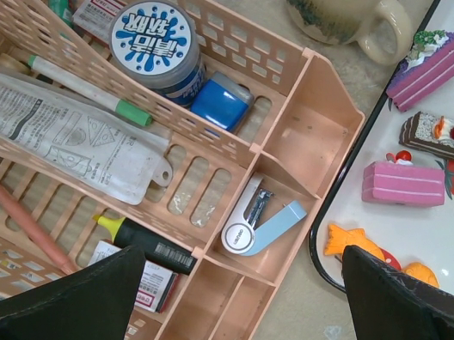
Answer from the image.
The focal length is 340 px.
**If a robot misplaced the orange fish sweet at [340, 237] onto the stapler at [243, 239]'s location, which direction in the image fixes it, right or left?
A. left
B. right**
B

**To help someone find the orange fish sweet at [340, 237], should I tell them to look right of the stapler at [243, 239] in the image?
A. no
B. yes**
B

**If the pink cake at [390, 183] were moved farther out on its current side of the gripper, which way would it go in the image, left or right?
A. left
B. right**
B

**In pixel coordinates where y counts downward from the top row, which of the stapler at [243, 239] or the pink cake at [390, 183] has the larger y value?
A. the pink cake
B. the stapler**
B

